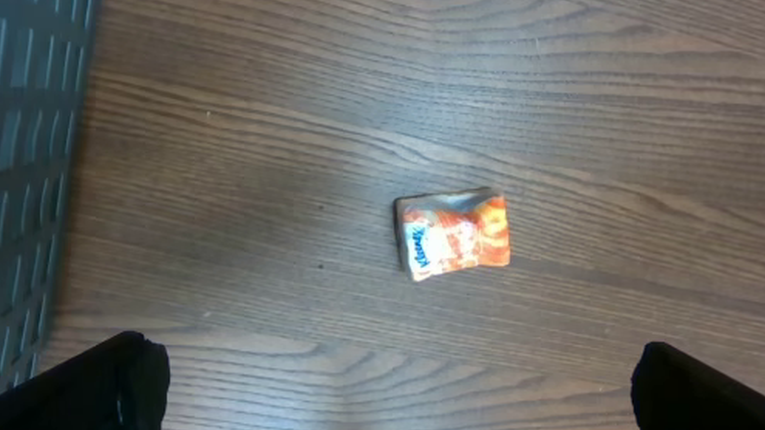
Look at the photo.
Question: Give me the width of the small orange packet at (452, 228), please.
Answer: approx. 7.4 centimetres

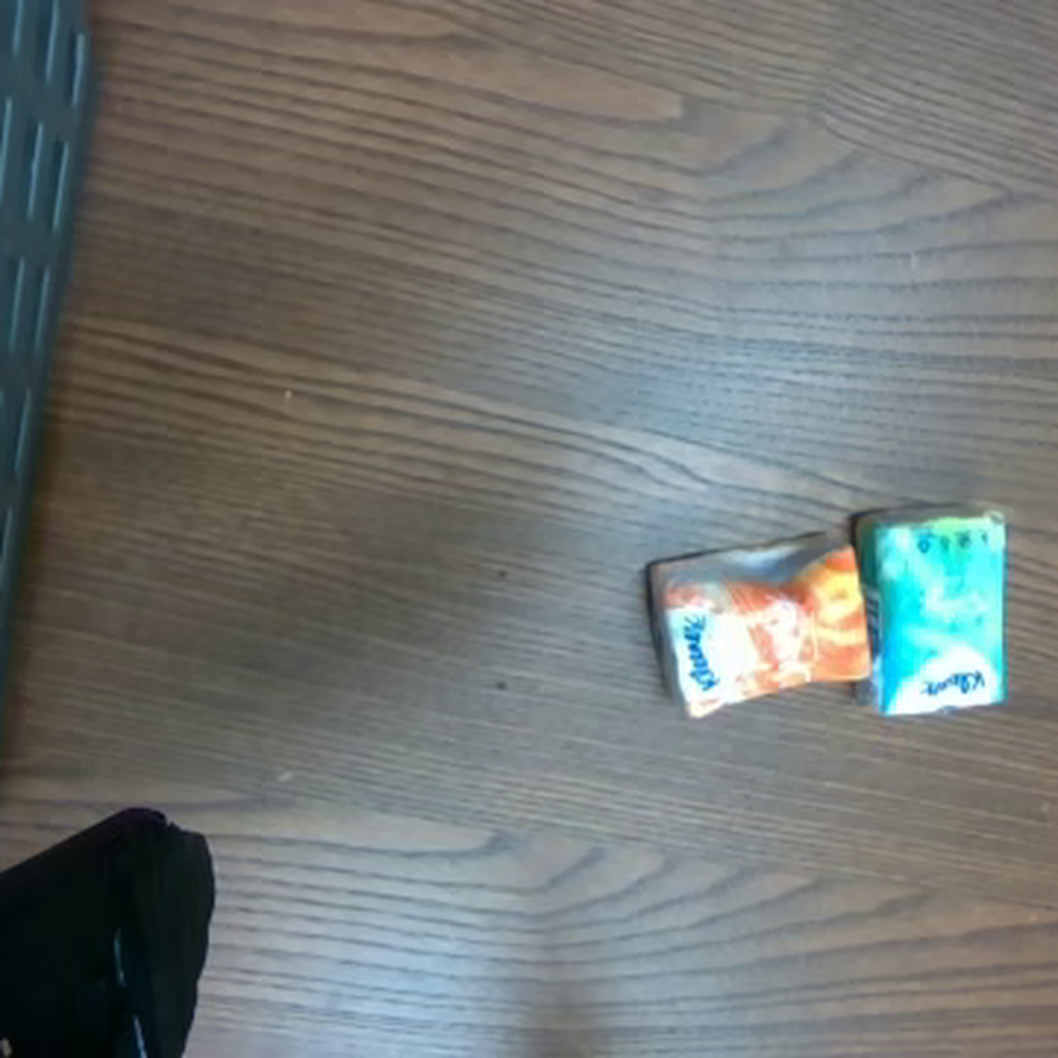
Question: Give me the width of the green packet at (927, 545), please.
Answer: approx. 5.1 centimetres

